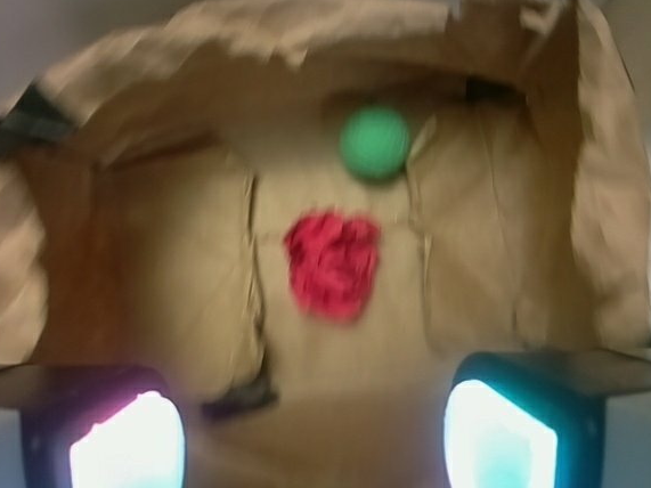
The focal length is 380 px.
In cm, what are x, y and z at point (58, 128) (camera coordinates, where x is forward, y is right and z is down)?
(13.9, -10.6, -4.7)

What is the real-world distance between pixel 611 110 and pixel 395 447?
0.206 meters

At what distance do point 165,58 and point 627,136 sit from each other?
0.174 m

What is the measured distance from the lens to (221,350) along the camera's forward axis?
0.738 ft

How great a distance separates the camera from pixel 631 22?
0.201 meters

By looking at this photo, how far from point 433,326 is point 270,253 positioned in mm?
107

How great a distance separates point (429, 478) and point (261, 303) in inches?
5.93

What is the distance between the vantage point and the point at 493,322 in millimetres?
225

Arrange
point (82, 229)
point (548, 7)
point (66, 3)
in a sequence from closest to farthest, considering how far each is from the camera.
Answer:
point (548, 7) < point (66, 3) < point (82, 229)

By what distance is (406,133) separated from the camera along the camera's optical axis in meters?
0.210

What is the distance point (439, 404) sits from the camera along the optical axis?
0.228m

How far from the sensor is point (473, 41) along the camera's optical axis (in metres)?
0.166

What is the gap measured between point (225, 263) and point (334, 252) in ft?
0.226

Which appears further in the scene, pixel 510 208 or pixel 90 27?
pixel 510 208

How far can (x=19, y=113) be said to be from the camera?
126 millimetres

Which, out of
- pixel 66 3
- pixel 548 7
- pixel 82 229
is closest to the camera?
pixel 548 7

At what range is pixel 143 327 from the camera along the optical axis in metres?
0.229

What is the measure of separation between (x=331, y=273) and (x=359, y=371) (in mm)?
64

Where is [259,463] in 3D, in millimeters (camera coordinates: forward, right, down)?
(223, -40, 136)

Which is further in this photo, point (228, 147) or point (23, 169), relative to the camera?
point (228, 147)

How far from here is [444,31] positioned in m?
0.161

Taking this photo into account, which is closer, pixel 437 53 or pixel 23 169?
pixel 23 169

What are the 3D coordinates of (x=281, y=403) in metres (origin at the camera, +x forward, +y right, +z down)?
(0.226, -0.027, 0.098)
